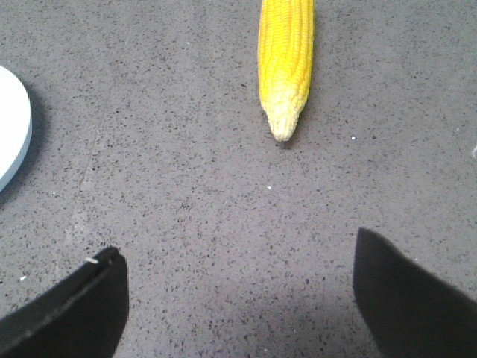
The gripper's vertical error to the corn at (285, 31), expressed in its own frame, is 71 millimetres up.
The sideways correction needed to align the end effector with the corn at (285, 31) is 38 millimetres right.
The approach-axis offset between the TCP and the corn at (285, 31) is 245 millimetres.
